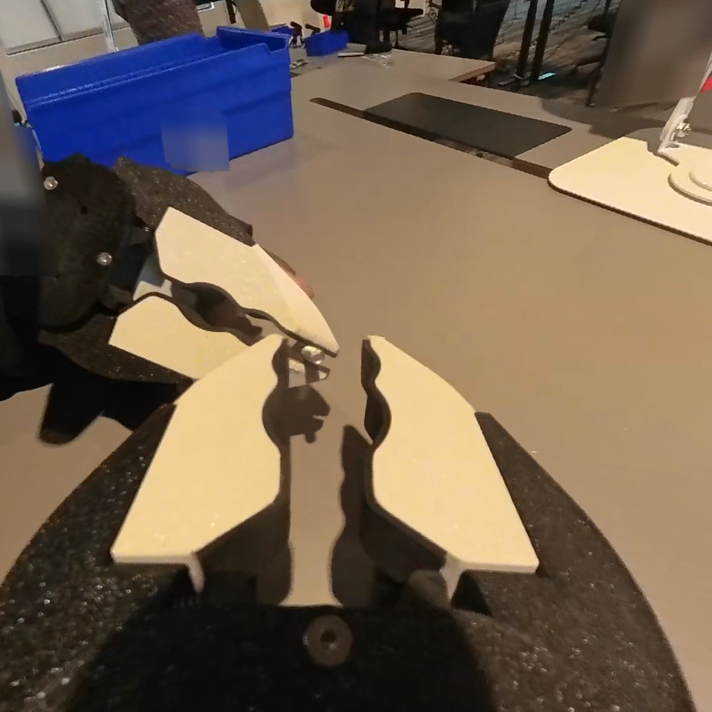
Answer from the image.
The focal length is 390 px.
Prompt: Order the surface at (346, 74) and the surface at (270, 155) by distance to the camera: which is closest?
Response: The surface at (270, 155)

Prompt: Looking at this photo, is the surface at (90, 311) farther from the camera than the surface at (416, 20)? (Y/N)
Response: N

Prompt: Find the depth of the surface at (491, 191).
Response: Approximately 36.9 cm

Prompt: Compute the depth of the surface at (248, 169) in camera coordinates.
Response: Approximately 45.6 cm

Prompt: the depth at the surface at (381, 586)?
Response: Approximately 15.5 cm

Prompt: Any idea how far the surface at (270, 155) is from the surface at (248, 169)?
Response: Approximately 4.0 cm

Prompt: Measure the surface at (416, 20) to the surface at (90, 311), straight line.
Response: Approximately 643.3 cm

